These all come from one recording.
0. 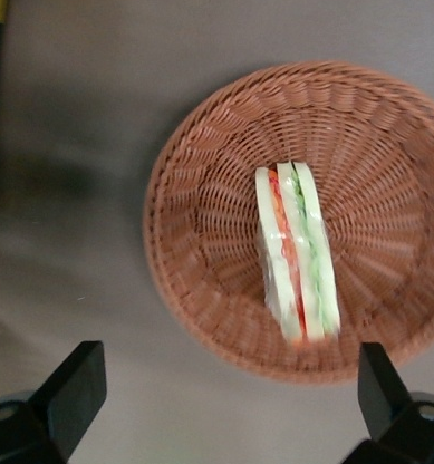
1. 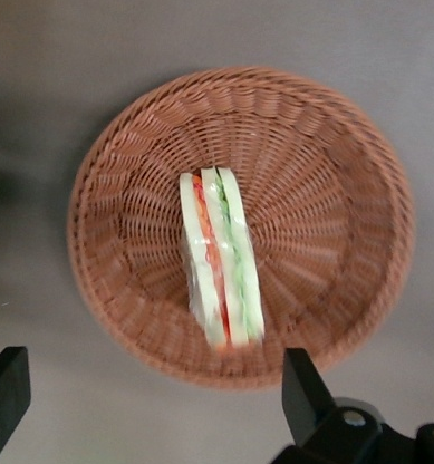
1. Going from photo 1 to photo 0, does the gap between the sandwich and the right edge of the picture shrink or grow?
shrink
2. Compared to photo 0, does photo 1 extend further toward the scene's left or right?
right
